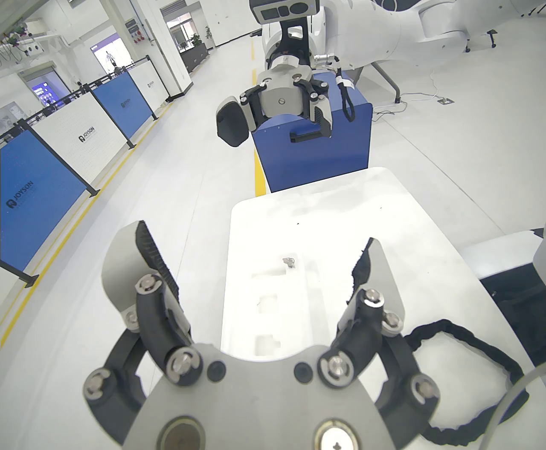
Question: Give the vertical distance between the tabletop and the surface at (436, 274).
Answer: roughly 0.000 m

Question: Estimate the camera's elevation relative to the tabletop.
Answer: roughly 0.496 m

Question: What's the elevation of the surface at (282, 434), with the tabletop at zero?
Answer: roughly 0.429 m

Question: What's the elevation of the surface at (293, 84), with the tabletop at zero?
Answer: roughly 0.427 m

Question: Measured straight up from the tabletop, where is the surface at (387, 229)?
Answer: roughly 0.000 m

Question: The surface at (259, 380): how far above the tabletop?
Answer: roughly 0.428 m

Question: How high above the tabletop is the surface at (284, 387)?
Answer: roughly 0.427 m

